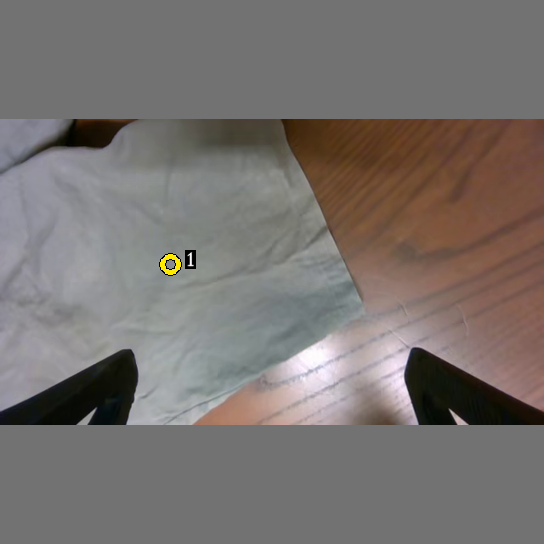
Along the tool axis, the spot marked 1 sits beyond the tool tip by 15.3 cm.
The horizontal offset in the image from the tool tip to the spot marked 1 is 8.9 cm to the left.
